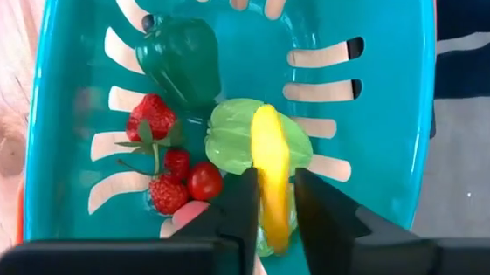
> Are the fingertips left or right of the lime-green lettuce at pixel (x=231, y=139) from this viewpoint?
right
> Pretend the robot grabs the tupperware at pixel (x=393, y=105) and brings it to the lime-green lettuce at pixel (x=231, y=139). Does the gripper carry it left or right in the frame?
left
